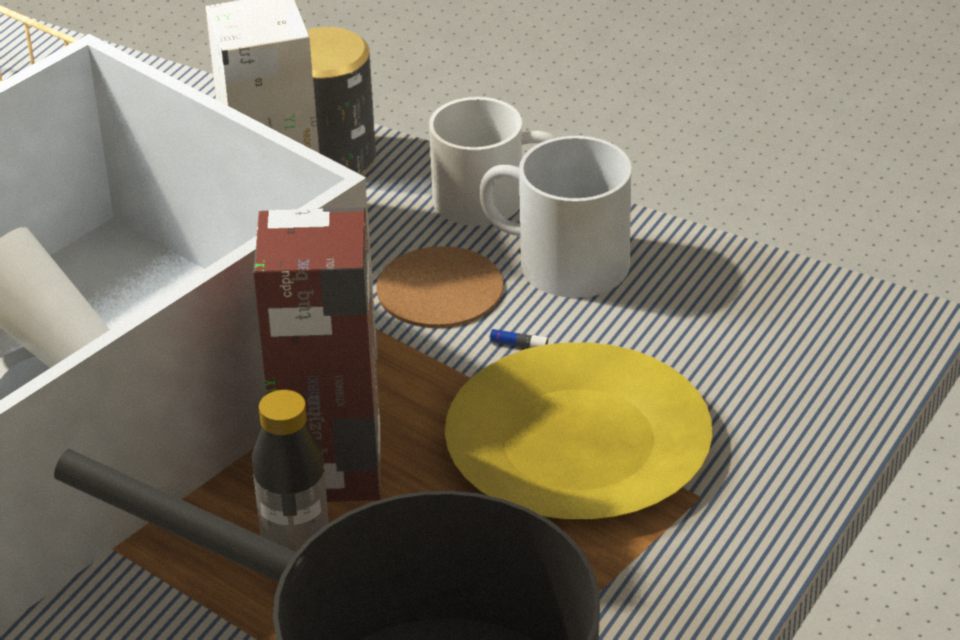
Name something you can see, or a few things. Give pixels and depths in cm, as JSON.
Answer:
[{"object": "cup", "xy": [42, 301], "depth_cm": 172.5}, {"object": "box", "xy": [323, 336], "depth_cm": 162.6}]

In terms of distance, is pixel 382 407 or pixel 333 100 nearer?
pixel 382 407

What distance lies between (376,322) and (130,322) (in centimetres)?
30.5

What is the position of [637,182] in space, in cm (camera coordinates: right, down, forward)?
(23.1, -20.1, 355.4)

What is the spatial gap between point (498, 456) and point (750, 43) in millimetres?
2201

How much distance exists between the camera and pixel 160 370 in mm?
1650

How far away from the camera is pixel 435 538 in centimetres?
158.0

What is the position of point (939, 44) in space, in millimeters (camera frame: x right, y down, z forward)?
(724, -434, 3822)

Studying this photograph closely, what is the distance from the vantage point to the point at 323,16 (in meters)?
3.93

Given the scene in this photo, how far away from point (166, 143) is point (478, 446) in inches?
14.04

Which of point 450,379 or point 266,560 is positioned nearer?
point 266,560

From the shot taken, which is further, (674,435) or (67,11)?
(67,11)

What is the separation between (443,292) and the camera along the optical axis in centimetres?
190.0

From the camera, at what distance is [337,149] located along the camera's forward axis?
200.2cm

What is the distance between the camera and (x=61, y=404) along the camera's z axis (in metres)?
1.59

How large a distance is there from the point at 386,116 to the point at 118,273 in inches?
70.92

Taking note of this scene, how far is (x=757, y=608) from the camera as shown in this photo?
1.63 meters

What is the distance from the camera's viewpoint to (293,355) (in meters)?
1.64
